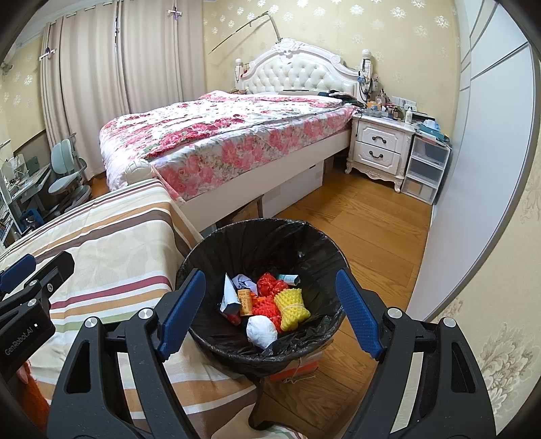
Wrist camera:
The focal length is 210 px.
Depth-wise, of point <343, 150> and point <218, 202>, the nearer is point <218, 202>.
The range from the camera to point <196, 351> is 19.5 cm.
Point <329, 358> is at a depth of 63.9 cm.
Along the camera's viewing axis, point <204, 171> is 76.1 cm out.
